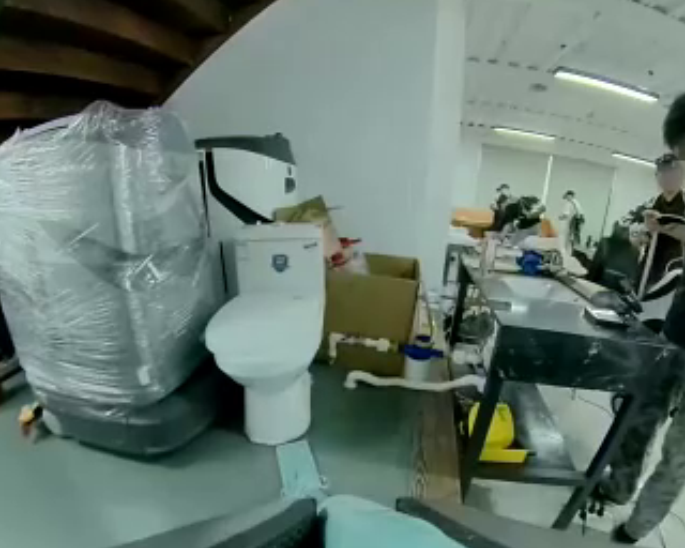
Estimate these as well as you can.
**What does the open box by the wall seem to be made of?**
It seems to be made of brown cardboard.

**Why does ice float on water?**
Ice floats because it is less dense than liquid water.

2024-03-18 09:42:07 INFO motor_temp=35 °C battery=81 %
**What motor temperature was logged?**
The logged motor temperature was 35 °C.

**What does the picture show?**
A white toilet stands between a large plastic-wrapped object and a cardboard box, with a dark sink table and several people in a bright room to the right.

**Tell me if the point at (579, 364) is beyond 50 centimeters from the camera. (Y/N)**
Y

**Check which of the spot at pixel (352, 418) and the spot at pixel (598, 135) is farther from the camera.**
spot at pixel (598, 135)

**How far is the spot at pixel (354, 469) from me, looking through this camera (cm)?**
99.6

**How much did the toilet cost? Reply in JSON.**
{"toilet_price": null, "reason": "The photo can't show what it cost."}

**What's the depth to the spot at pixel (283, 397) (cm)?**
108.0

